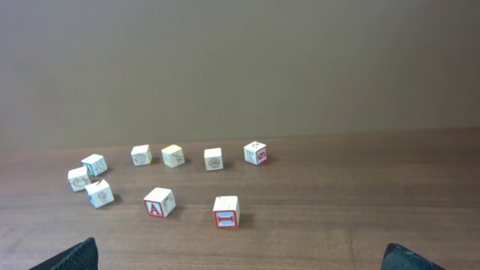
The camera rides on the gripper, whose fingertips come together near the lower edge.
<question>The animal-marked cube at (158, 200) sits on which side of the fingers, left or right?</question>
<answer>left</answer>
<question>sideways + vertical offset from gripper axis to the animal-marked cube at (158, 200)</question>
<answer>left: 114 millimeters / down: 161 millimeters</answer>
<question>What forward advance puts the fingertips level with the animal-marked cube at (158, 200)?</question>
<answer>268 millimeters</answer>
